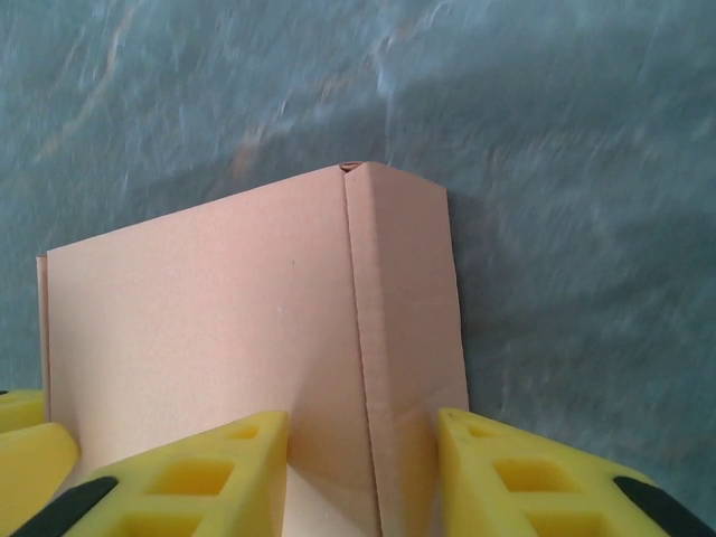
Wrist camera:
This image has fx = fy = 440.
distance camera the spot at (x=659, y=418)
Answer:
~93 millimeters
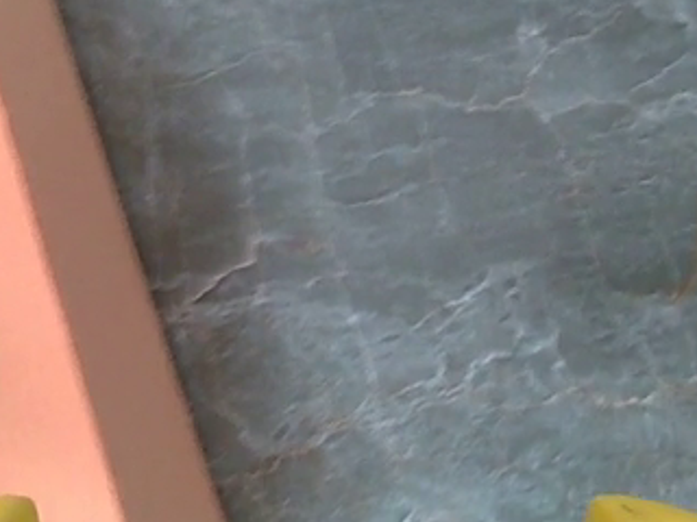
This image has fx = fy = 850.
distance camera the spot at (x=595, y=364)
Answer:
~148 millimeters
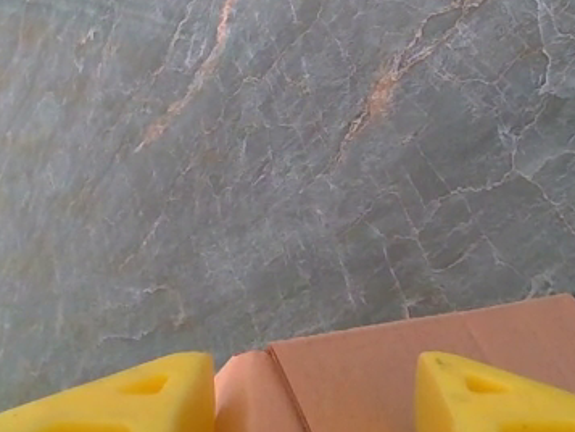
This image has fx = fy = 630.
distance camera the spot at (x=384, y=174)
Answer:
~214 millimeters
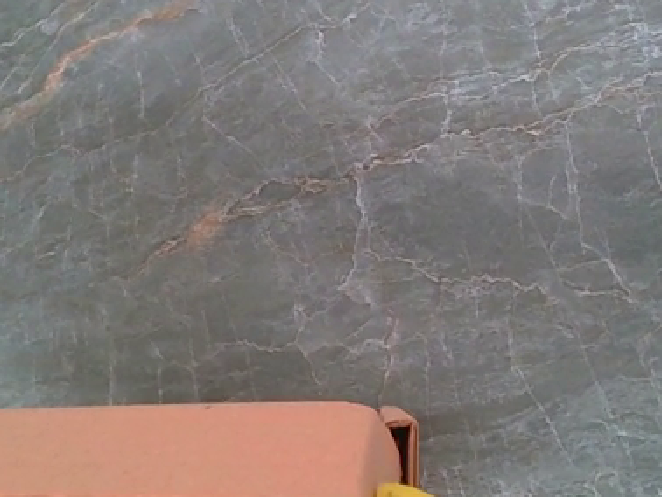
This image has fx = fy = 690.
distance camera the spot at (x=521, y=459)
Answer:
~192 millimeters
